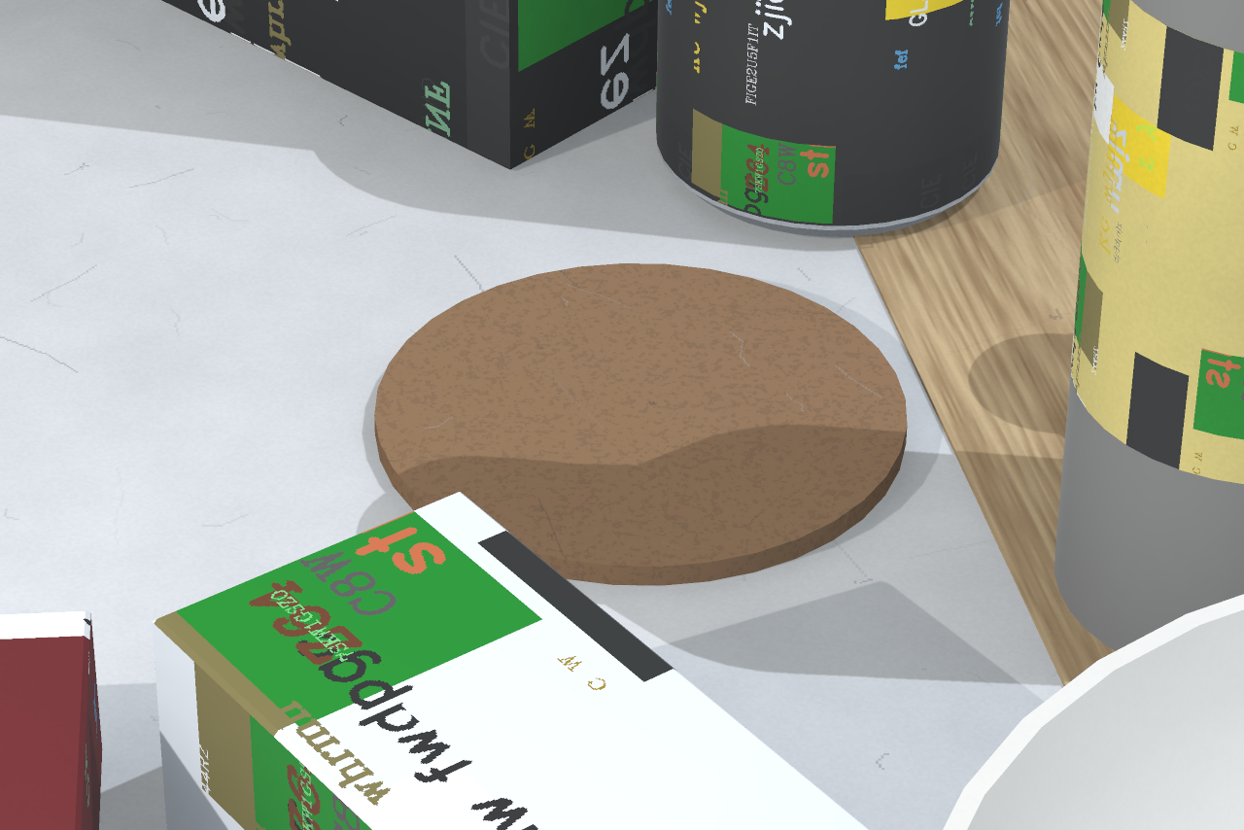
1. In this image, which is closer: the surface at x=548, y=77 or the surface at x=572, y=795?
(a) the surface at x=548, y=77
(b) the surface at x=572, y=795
b
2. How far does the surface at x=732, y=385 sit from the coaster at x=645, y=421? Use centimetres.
1.9 cm
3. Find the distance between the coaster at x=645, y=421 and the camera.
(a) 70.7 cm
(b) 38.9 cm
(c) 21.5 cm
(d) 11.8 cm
a
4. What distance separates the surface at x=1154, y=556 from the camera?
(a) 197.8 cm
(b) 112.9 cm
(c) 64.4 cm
c
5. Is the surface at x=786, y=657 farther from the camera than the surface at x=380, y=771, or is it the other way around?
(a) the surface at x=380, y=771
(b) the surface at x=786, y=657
b
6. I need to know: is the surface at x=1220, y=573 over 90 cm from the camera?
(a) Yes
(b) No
b
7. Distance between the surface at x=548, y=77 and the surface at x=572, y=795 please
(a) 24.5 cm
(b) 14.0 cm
a
